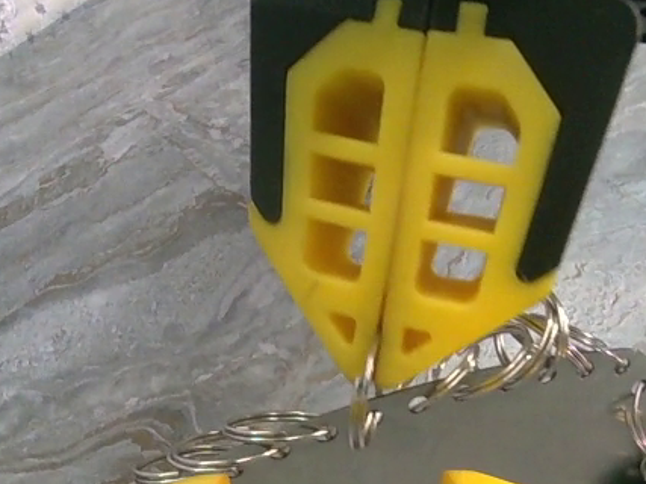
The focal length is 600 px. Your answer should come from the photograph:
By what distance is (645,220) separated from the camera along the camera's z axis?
11.44 inches

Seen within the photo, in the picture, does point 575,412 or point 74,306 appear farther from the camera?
point 74,306

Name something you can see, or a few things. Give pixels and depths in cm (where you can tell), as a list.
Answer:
- marbled grey counter (59,223): 37.4 cm
- flat grey metal keyring strip (498,427)

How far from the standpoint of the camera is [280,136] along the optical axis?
0.094m

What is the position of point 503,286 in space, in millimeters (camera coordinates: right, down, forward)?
(28, 7, 91)

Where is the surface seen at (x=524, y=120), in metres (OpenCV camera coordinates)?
(0.027, -0.016, 0.081)

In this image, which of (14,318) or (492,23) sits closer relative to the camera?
(492,23)

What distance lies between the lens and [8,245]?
36.5cm

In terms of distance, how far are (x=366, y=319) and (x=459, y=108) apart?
38mm

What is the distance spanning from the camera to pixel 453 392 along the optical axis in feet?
0.380

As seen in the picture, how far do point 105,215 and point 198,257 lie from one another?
0.278 ft

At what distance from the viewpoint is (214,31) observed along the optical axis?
55.4 cm

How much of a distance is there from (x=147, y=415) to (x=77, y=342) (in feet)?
0.215

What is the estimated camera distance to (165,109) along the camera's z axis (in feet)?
1.505

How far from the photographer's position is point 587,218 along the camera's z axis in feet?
0.975

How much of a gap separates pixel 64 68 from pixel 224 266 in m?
0.345

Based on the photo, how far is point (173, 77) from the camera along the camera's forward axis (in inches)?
19.54

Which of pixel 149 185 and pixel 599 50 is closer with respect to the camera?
pixel 599 50
